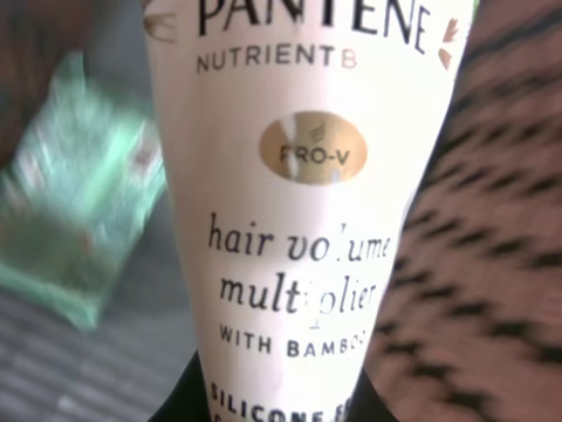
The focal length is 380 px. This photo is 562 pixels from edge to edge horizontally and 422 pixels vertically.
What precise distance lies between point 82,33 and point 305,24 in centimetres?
20.3

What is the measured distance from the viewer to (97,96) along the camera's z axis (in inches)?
8.49

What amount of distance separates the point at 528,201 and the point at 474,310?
6.1 cm

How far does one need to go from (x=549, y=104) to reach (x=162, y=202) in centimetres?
22.5

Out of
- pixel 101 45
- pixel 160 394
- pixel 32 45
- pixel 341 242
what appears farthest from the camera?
pixel 160 394

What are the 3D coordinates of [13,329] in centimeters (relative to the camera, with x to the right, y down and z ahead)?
(-16.6, 7.4, 22.7)

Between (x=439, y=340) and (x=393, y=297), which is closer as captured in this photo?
(x=439, y=340)

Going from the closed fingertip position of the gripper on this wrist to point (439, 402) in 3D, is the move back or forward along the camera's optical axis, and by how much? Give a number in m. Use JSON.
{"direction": "forward", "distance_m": 0.081}

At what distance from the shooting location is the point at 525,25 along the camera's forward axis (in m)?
0.202

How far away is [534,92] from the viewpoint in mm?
213

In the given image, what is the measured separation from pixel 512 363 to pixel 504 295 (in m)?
0.031

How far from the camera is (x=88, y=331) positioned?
9.38 inches

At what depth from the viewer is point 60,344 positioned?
23.5 cm

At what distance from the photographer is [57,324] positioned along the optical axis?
23.3 centimetres

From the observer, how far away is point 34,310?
0.751 feet

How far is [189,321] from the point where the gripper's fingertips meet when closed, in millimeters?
173

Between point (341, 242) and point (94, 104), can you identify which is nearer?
point (341, 242)

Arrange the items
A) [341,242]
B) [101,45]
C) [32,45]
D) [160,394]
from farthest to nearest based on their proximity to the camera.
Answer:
[160,394] → [101,45] → [32,45] → [341,242]

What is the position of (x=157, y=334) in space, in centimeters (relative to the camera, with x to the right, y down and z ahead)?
(-8.2, 8.2, 24.9)

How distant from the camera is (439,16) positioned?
5.2 cm

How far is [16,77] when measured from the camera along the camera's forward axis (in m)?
0.174

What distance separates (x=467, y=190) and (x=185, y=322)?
19.7 cm

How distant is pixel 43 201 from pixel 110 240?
4.2 cm

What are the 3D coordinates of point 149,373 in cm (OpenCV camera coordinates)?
(-8.8, 10.9, 25.0)

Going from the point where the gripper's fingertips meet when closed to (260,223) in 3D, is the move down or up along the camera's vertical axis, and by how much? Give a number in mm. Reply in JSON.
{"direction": "up", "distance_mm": 32}

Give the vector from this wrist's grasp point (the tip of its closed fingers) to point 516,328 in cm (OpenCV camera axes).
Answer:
(10.6, 1.7, 7.1)
